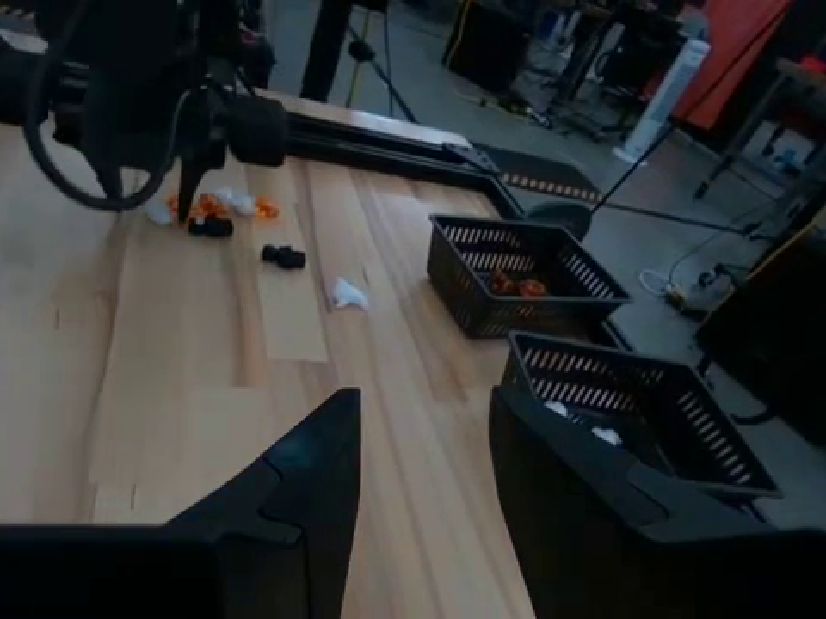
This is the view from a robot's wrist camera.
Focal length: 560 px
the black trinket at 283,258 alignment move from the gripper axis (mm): left: 79, down: 59
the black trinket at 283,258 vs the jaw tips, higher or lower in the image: higher
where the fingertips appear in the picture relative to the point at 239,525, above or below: above
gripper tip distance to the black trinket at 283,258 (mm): 341
